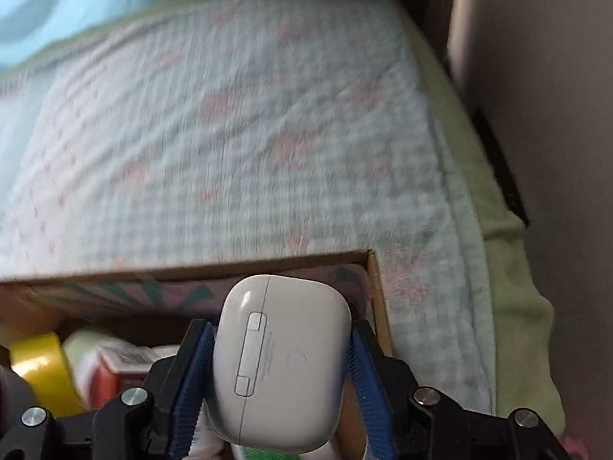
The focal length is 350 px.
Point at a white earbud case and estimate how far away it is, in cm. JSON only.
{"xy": [281, 367], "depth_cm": 10.0}
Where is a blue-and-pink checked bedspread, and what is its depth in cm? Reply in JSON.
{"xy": [220, 125], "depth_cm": 36.1}
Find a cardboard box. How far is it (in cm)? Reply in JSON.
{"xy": [377, 303], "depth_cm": 17.3}
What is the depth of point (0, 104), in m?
0.50
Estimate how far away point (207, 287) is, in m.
0.21
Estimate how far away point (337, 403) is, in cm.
10.0
